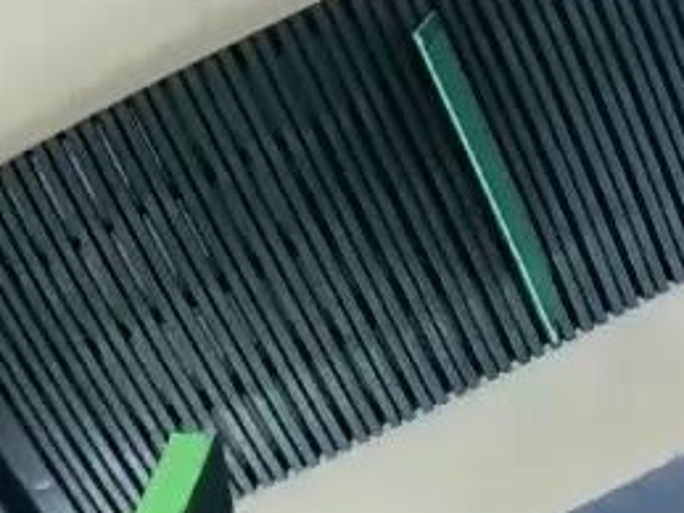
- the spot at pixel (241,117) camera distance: 37 centimeters.
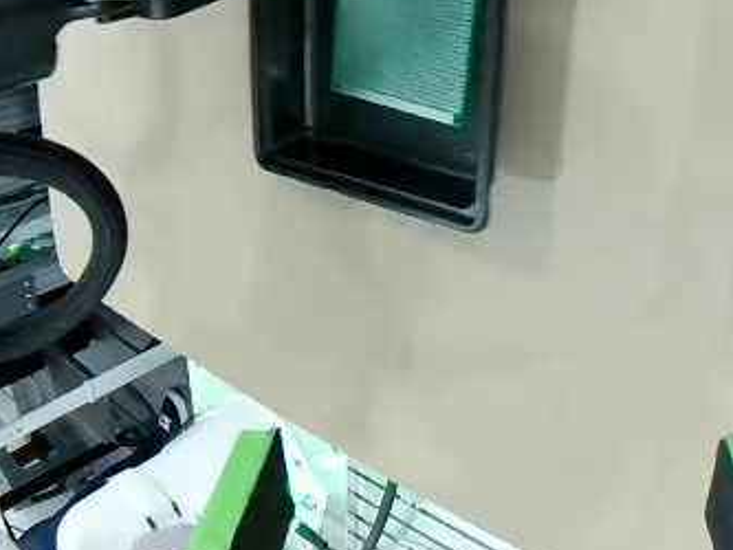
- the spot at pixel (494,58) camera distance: 31 centimeters.
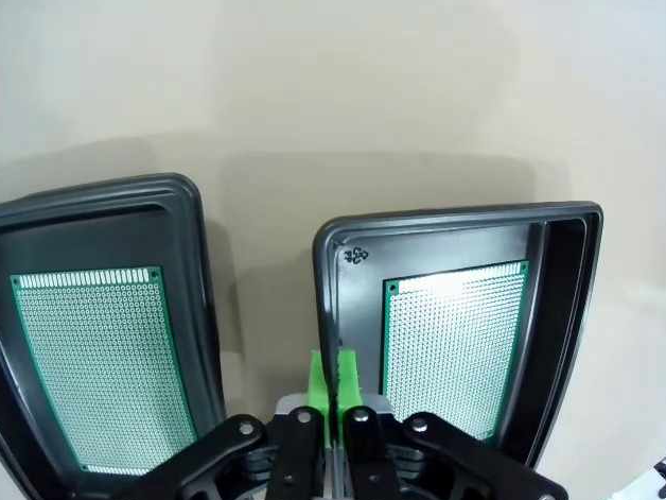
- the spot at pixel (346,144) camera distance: 15 centimeters.
